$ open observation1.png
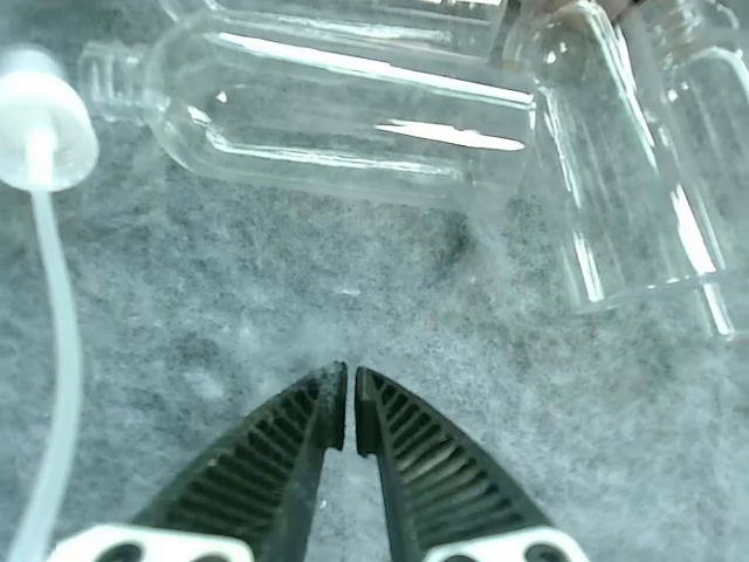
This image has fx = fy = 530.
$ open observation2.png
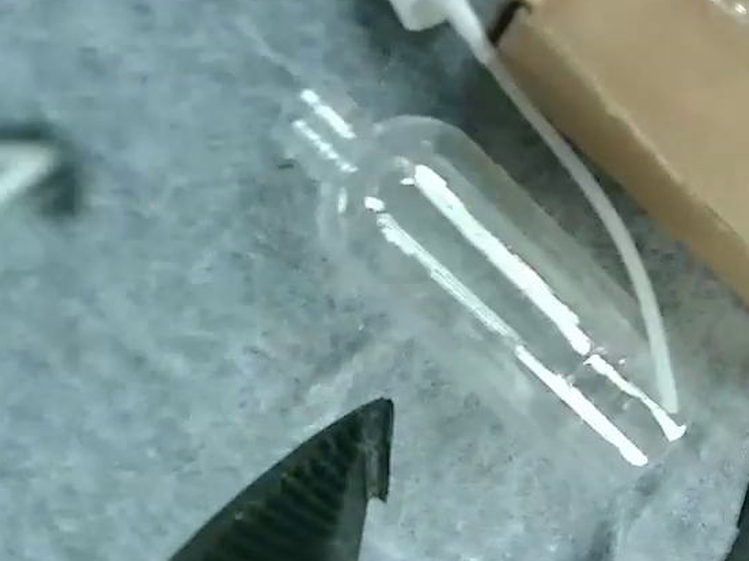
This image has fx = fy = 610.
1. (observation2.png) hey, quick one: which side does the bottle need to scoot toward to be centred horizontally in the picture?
left
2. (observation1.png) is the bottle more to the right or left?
left
